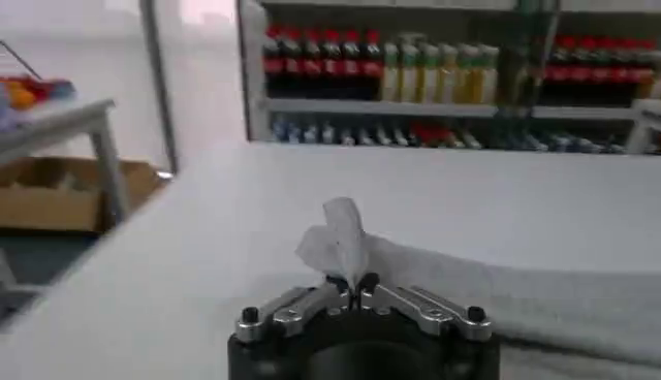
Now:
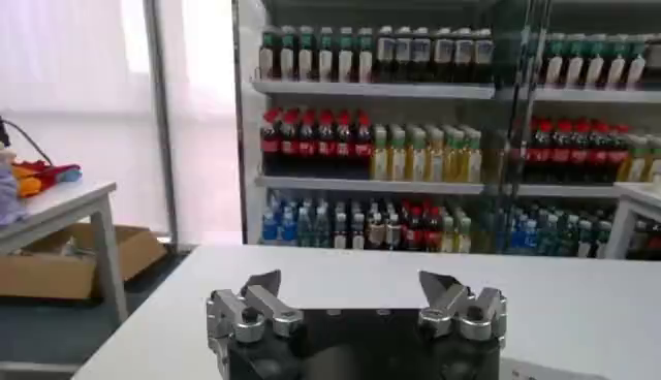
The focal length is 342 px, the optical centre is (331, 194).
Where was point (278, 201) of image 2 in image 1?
[281, 127]
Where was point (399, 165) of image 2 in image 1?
[409, 86]
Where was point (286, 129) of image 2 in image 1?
[291, 46]
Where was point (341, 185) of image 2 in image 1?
[348, 107]
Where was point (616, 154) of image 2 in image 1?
[639, 72]
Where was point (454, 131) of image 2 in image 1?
[469, 48]
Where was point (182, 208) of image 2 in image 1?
[180, 140]
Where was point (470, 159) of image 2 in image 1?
[484, 79]
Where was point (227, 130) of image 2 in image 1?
[223, 54]
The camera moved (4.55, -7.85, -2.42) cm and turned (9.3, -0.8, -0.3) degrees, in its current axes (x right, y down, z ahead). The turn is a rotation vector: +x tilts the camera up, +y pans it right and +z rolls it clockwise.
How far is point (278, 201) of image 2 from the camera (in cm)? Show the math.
Match in image 1: (281, 127)
Lens distortion: small
Without the rotation = (281, 127) rotated by (-9.3, 0.8, 0.3) degrees = (287, 183)
Parallax in y = 183 - 201 = -18 px
Pixels from centre = 183 - 194 = -11 px
Depth = (focal length * move down - pixels from centre * move ahead) / parallax = (342 * (-7.85) - (-11) * (-2.42)) / (-18) = (-2684.7 - 26.62) / (-18) = -2711.32 / (-18) = 150.6 cm
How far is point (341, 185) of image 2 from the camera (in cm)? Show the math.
Match in image 1: (348, 107)
Lens distortion: small
Without the rotation = (348, 107) rotated by (-9.3, 0.8, 0.3) degrees = (353, 164)
Parallax in y = 164 - 185 = -21 px
Pixels from centre = 164 - 194 = -30 px
Depth = (focal length * move down - pixels from centre * move ahead) / parallax = (342 * (-7.85) - (-30) * (-2.42)) / (-21) = (-2684.7 - 72.6) / (-21) = -2757.3 / (-21) = 131.3 cm
